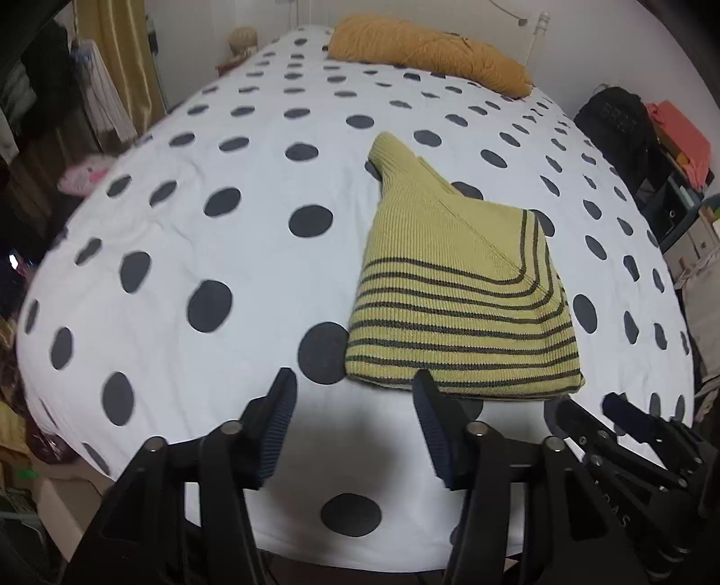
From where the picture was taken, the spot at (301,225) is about 13.6 inches away.
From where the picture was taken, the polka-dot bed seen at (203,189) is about 14.7 inches away.
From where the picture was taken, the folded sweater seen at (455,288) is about 10.1 inches away.
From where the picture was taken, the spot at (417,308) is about 9.6 inches away.
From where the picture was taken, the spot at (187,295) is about 11.4 inches away.
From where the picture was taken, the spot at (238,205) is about 14.1 inches away.
